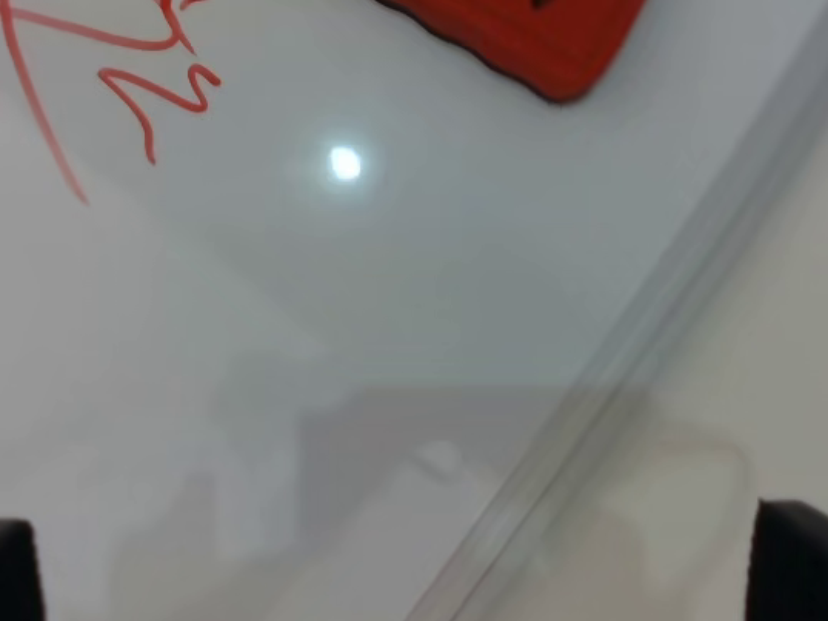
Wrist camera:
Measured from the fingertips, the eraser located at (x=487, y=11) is 180 mm away.
